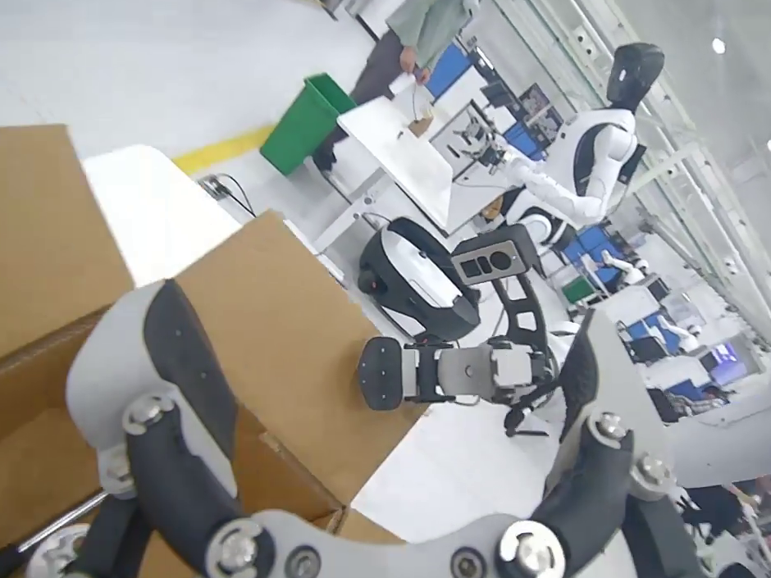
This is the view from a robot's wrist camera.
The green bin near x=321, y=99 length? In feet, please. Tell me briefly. Approximately 1.8 feet.
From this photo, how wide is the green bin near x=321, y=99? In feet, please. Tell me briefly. It's about 0.7 feet across.
